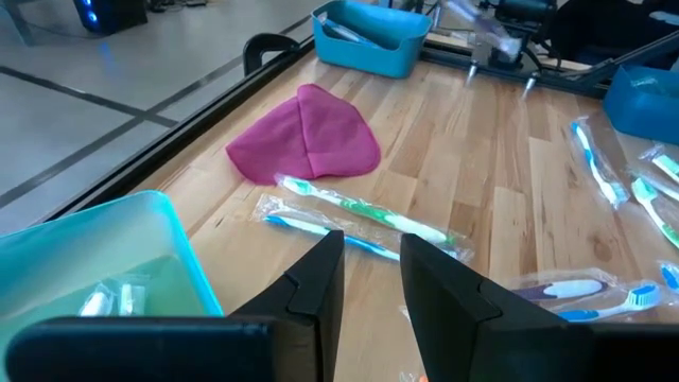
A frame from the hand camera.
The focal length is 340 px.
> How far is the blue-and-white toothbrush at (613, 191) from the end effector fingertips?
About 16.9 inches straight-line.
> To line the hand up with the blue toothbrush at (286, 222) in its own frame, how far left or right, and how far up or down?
To line the gripper up with the blue toothbrush at (286, 222) in its own frame, it should move 2.5 inches left and 3.3 inches down.
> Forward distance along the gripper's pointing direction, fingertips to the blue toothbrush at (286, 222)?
8.1 inches in the pointing direction.
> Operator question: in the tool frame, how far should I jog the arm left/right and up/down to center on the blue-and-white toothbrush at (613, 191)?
To line the gripper up with the blue-and-white toothbrush at (613, 191) in its own frame, it should move 12.3 inches right and 3.1 inches down.
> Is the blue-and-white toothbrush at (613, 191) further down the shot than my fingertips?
No.
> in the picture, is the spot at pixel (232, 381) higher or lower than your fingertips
The spot at pixel (232, 381) is lower in the picture.
